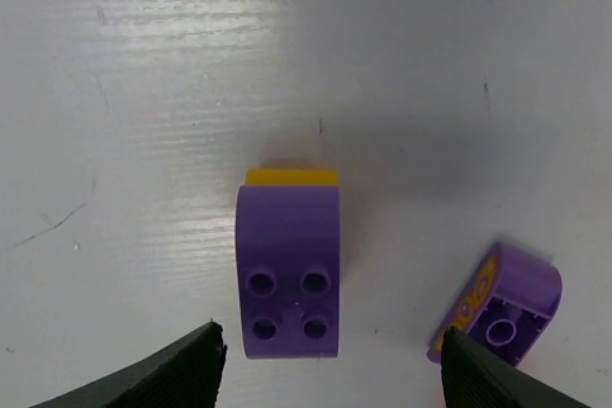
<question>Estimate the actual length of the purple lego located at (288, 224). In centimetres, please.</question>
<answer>5.6 cm</answer>
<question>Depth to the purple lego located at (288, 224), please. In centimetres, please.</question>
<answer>14.9 cm</answer>
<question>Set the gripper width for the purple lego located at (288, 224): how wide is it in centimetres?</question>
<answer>3.1 cm</answer>
